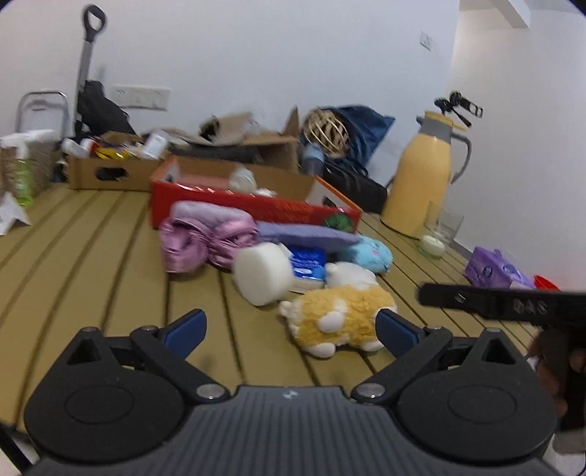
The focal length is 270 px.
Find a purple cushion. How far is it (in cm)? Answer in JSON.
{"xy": [330, 240], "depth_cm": 35.7}
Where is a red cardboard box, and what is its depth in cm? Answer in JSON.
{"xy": [289, 205], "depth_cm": 39.2}
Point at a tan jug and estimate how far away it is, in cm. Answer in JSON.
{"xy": [424, 171], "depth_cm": 55.4}
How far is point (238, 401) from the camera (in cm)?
5.5
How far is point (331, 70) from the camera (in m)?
1.022
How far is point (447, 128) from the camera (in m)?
0.526
